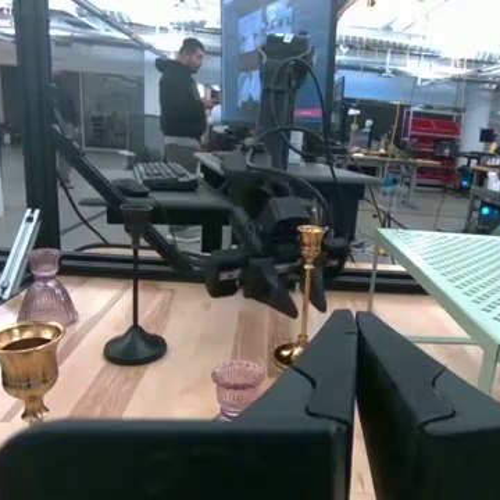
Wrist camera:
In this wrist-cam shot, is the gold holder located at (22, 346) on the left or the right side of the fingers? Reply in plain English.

To line up with the gold holder located at (22, 346), the gripper must shift left.

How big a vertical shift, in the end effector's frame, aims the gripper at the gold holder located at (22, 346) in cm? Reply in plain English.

For the arm to point straight at the gold holder located at (22, 346), its up/down shift in the gripper's own frame is 6.5 cm down.

